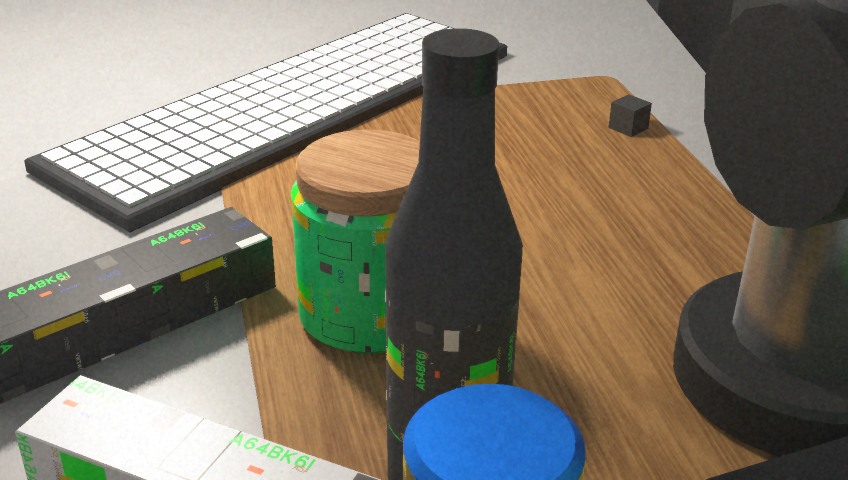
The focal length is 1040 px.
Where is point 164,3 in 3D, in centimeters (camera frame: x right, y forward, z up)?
(-27.9, 112.0, 25.4)

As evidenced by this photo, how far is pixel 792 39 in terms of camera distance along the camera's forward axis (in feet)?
1.504

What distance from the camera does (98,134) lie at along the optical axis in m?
0.816

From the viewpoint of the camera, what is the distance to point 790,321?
0.531m

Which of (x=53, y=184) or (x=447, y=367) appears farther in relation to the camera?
(x=53, y=184)

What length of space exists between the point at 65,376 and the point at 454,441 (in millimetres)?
308

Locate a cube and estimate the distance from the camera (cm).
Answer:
(630, 115), 84.7 cm

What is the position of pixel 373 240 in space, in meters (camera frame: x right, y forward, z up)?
(-0.027, 0.562, 0.000)

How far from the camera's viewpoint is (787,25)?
1.507 feet

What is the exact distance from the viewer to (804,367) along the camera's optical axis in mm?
539

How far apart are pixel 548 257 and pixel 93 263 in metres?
0.291

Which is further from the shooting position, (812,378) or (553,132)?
(553,132)

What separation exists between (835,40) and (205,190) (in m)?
0.468

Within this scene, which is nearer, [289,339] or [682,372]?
[682,372]

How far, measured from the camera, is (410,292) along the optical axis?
44.1 cm

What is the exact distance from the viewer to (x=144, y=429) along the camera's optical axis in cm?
50.1

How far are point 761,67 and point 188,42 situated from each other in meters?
0.679

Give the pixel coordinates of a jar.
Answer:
(348, 232)

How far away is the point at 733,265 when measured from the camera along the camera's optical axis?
2.280ft
